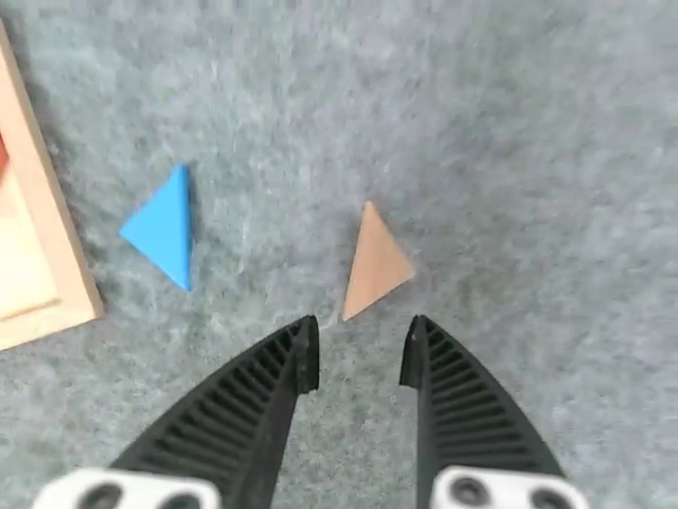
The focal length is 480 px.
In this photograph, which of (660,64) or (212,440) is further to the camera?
(660,64)

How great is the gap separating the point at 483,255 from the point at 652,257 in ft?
0.263

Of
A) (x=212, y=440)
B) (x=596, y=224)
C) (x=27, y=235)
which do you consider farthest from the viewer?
(x=596, y=224)

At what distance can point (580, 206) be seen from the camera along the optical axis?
0.212m

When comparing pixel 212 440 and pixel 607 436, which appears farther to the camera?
pixel 607 436

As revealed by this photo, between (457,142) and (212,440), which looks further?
(457,142)

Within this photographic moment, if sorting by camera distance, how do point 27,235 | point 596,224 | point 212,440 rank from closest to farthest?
point 212,440 < point 27,235 < point 596,224

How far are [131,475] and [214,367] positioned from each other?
0.395ft

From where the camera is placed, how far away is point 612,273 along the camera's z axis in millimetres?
215

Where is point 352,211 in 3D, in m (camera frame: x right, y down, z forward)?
(0.007, -0.016, 0.197)

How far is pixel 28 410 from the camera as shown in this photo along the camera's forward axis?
0.600ft

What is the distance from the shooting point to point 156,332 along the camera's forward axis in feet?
0.618

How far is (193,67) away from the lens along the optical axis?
7.41 inches

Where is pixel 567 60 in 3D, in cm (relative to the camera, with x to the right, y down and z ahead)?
(10.1, -8.2, 20.9)

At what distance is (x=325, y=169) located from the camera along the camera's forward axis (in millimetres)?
196

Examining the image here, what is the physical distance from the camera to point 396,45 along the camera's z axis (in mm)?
199

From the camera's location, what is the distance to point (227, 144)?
0.191 meters

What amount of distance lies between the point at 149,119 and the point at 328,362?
11.9 centimetres

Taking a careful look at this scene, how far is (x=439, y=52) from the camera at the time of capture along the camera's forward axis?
20.2cm

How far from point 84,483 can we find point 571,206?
8.08 inches

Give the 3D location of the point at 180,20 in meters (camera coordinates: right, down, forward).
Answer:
(-0.059, -0.089, 0.187)

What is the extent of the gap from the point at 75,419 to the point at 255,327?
0.076 metres

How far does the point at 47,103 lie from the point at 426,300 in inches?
6.55
